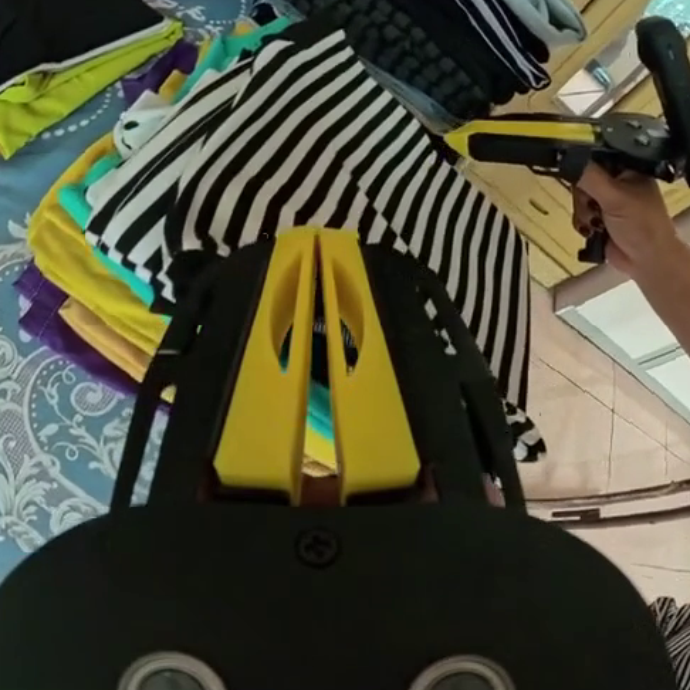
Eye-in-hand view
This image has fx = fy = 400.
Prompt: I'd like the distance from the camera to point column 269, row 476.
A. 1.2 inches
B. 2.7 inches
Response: B. 2.7 inches

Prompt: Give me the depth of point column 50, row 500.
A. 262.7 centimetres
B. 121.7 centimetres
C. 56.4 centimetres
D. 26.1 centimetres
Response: D. 26.1 centimetres

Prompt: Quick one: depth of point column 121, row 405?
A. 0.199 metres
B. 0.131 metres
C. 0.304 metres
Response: C. 0.304 metres

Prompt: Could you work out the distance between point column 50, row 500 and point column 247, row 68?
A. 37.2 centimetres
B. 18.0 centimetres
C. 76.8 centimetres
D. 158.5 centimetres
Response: A. 37.2 centimetres

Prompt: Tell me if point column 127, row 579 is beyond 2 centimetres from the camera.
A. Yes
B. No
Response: A. Yes

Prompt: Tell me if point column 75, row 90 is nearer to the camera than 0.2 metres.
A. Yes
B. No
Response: B. No

